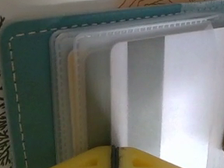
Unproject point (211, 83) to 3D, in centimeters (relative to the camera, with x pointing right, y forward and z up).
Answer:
(3.5, 10.8, 0.0)

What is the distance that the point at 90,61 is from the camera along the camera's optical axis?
0.08 metres

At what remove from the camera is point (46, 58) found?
0.08m

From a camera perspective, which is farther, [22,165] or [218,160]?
[218,160]

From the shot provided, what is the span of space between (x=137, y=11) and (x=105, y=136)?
0.130 feet

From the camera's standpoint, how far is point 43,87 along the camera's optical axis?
8.5cm

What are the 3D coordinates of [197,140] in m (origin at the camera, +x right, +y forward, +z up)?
(0.032, 0.116, -0.021)

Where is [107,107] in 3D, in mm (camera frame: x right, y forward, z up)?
(-2, 90, -7)

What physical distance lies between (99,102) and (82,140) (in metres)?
0.01

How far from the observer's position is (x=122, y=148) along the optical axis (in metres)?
0.09

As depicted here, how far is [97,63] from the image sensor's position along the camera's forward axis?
0.08 meters

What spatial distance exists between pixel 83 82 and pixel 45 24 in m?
0.02

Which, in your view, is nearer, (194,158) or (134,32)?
(134,32)

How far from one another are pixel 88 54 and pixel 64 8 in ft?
0.05

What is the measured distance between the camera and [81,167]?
0.08 meters

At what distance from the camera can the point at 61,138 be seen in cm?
9.2

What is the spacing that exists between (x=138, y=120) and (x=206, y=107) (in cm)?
2.9

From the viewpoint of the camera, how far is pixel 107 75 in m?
0.09

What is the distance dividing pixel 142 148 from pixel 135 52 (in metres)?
0.03

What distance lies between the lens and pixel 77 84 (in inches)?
3.25
